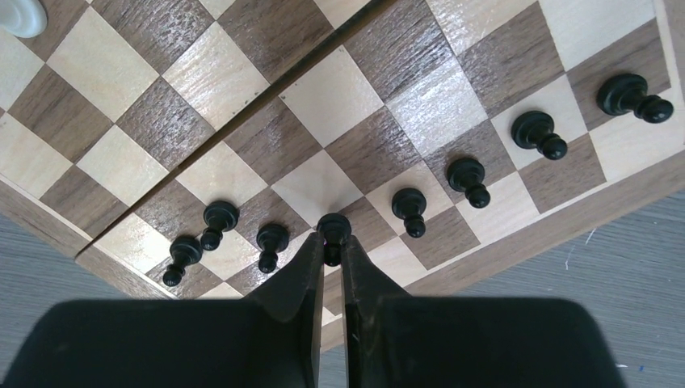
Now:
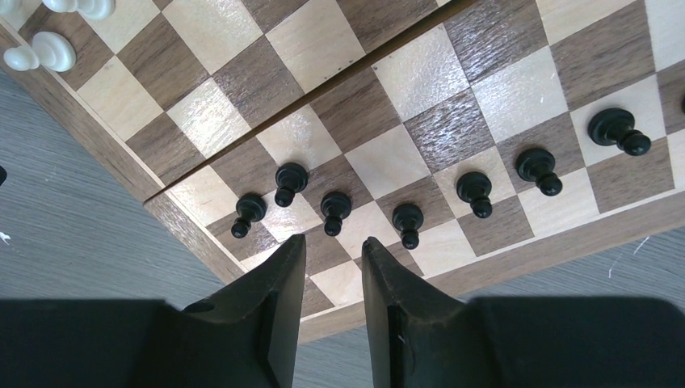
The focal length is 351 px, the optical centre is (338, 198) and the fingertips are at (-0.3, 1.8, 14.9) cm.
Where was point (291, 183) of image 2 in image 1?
[217, 224]
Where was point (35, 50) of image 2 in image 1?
out of view
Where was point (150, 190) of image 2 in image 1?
[77, 244]
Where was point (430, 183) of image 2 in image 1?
[364, 204]
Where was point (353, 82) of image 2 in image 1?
[263, 114]
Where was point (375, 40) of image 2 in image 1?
[276, 69]
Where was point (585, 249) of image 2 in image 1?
[532, 249]
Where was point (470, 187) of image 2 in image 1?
[404, 206]
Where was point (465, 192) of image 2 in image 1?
[400, 211]
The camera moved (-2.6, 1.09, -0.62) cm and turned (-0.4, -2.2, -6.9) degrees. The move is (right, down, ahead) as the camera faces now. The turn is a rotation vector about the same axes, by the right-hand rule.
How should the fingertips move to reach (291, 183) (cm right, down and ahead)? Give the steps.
Same point in image 1: (217, 224)
Lens distortion: small
With the camera's turn undone = (217, 224) rotated by (0.4, 2.2, 6.9) degrees = (230, 208)
Shift in x = 230 − 291 = -61 px
Pixels from centre = 230 − 338 = -108 px
Depth = (focal length × move right − pixels from centre × move ahead) ÷ shift = (351 × (-2.6) − (-108) × (-0.62)) ÷ (-61) = (-912.6 − 66.96) ÷ (-61) = -979.56 ÷ (-61) = 16.1 cm
Right of the camera = (x − centre x) × depth ÷ focal length = (291 − 338) × 16.1 ÷ 351 = -2.2 cm
Down from the camera = (y − centre y) × depth ÷ focal length = (183 − 198) × 16.1 ÷ 351 = -0.7 cm
From the fingertips = (right, down, depth) − fingertips = (-2.2, -0.7, 16.1) − (-0.3, 1.8, 14.9) = (-1.9, -2.5, 1.2) cm
Between the fingers? no
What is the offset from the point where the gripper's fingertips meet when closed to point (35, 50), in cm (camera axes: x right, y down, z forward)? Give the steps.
Same point in image 1: out of view, so can't triangulate
Depth ≈ 14.2 cm
Right of the camera ≈ -12.4 cm
Down from the camera ≈ -6.1 cm
From the fingertips = (right, down, depth) − fingertips = (-12.4, -6.1, 14.2) − (-0.3, 1.8, 14.9) = (-12.1, -7.9, -0.7) cm
Between the fingers? no
